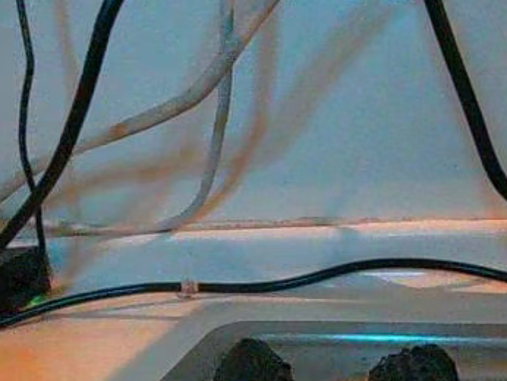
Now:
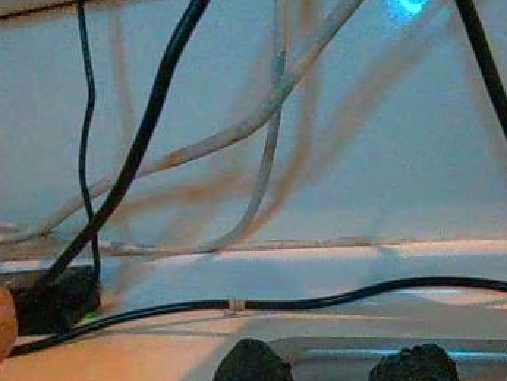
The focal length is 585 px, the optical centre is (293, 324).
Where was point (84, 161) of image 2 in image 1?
[24, 135]
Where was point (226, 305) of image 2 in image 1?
[179, 288]
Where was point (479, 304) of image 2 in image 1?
[444, 286]
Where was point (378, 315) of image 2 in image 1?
[337, 299]
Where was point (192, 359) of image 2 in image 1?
[142, 345]
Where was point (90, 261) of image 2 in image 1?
[34, 242]
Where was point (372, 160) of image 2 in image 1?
[331, 136]
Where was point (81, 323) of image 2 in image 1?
[28, 306]
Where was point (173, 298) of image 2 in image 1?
[125, 281]
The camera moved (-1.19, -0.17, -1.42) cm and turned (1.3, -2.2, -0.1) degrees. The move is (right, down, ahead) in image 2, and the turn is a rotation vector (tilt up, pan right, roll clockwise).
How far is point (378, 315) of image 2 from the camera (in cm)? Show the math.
Match in image 1: (337, 299)
Lens distortion: small
Corrected for the turn = (337, 299) rotated by (-1.3, 2.2, 0.1) degrees = (360, 312)
Shift in x = 360 − 378 = -18 px
Pixels from centre = 360 − 293 = 67 px
Depth = (focal length × move right − pixels from centre × move ahead) / shift = (585 × (-1.19) − 67 × (-1.42)) / (-18) = (-696.15 − (-95.14)) / (-18) = -601.01 / (-18) = 33.4 cm
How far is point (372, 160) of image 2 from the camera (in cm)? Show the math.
Match in image 1: (331, 136)
Lens distortion: small
Corrected for the turn = (331, 136) rotated by (-1.3, 2.2, 0.1) degrees = (354, 150)
Shift in x = 354 − 372 = -18 px
Pixels from centre = 354 − 293 = 61 px
Depth = (focal length × move right − pixels from centre × move ahead) / shift = (585 × (-1.19) − 61 × (-1.42)) / (-18) = (-696.15 − (-86.62)) / (-18) = -609.53 / (-18) = 33.9 cm
